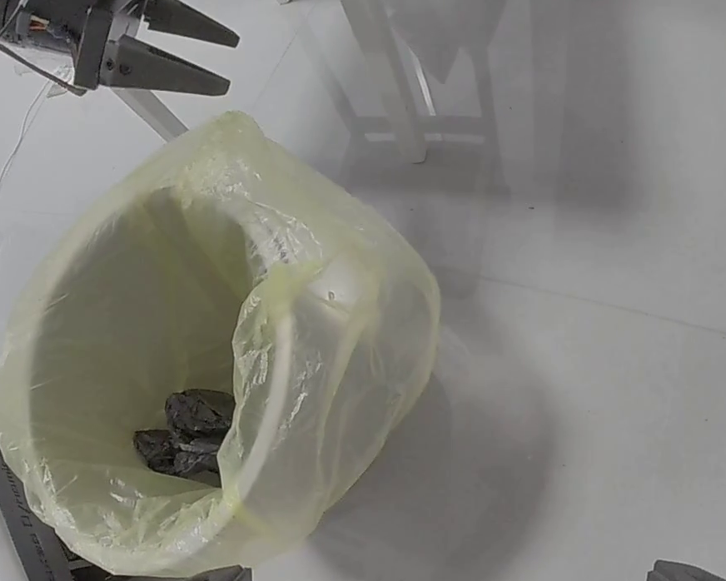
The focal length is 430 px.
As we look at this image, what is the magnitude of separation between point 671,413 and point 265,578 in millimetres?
447

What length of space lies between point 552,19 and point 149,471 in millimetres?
710

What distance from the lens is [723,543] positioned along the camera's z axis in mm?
258

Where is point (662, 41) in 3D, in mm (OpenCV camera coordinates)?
(385, -358, 465)

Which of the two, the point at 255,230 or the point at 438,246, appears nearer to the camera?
the point at 255,230

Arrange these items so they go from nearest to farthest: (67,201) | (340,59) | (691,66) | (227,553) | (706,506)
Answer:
(227,553), (706,506), (691,66), (340,59), (67,201)

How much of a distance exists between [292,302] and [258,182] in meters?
0.088

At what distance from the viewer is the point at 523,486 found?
0.346 metres

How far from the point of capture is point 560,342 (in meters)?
0.379

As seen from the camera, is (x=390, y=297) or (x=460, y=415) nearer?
(x=390, y=297)

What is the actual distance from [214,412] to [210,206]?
161 millimetres

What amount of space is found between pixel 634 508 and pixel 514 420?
0.458 feet

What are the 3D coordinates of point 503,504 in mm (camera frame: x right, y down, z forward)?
(124, 194, 346)

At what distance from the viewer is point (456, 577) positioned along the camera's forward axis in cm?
33.7

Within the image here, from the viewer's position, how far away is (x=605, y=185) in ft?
1.376

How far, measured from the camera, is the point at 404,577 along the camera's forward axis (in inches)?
13.90

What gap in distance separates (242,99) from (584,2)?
537 mm

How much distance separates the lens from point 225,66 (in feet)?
2.411

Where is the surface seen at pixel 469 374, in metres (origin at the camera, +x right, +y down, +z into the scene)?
(0.101, 0.080, 0.401)

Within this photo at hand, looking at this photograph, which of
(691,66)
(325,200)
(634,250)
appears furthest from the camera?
(691,66)

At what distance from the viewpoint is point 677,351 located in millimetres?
335

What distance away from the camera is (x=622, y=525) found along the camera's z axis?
30.1 centimetres

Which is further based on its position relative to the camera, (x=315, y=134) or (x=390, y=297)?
(x=315, y=134)
